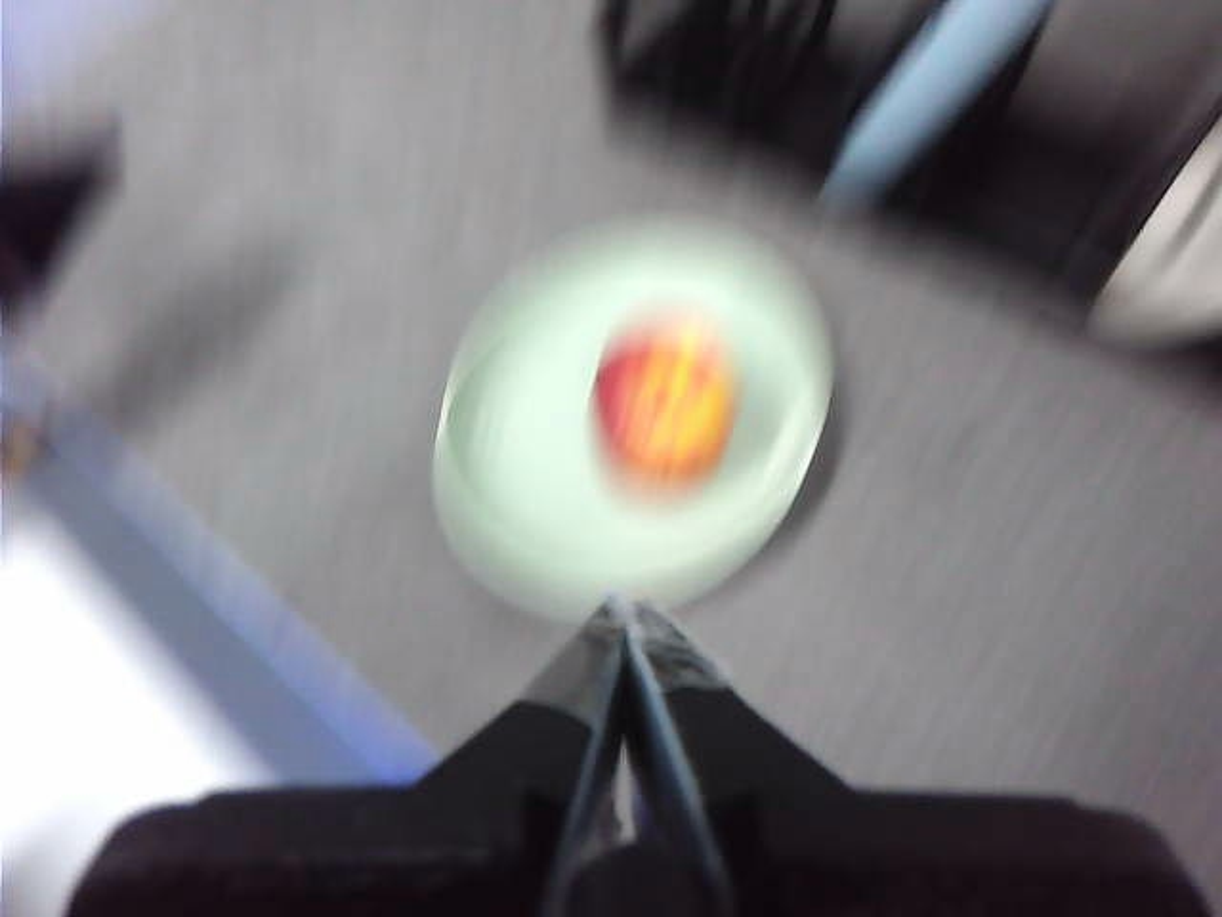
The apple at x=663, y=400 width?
About 2.6 inches.
